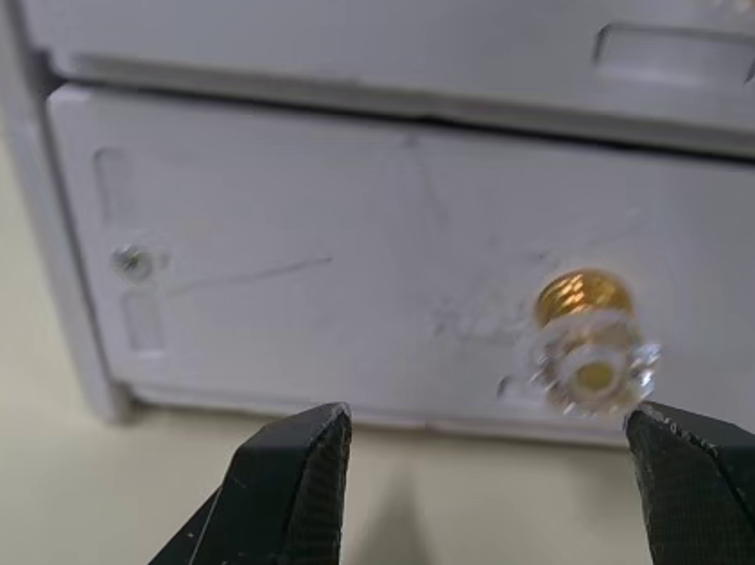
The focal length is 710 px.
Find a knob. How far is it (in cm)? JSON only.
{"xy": [594, 365], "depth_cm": 10.1}
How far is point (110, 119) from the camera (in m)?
0.089
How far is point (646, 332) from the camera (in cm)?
10.4
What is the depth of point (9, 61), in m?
0.088
